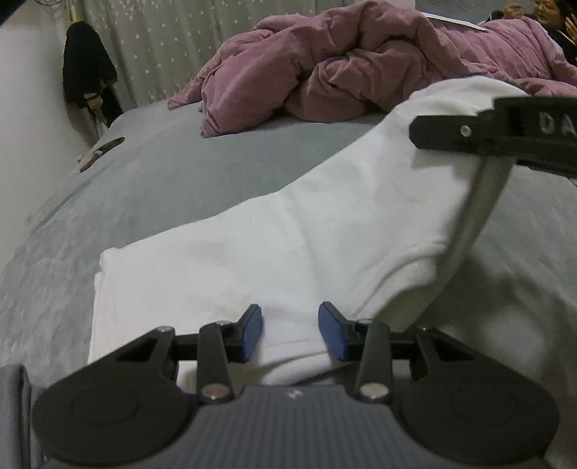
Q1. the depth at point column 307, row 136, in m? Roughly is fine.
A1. Point column 307, row 136 appears at a camera distance of 0.38 meters.

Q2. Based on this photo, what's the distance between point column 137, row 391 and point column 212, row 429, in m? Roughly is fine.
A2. The vector from point column 137, row 391 to point column 212, row 429 has a length of 0.02 meters.

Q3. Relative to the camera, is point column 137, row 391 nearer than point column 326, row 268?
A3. yes

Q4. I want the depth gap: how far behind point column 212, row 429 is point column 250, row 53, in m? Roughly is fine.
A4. From the viewpoint, point column 250, row 53 is farther than point column 212, row 429 by approximately 0.40 meters.

